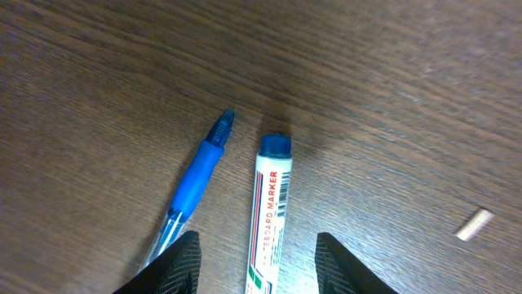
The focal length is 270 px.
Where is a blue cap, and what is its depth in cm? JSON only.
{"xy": [276, 142], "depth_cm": 11.2}
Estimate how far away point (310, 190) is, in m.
0.126
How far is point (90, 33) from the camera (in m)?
0.124
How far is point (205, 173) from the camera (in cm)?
12.0
